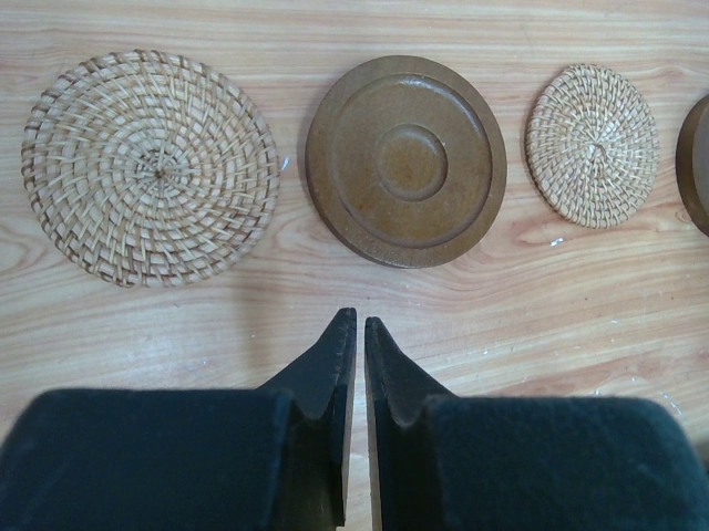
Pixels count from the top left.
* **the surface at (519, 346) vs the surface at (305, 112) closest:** the surface at (305, 112)
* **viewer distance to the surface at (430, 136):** 22.9 cm
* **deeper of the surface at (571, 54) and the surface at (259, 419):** the surface at (571, 54)
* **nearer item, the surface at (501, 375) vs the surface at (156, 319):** the surface at (156, 319)
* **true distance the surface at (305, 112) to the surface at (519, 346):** 17.6 cm
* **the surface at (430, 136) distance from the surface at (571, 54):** 11.5 cm
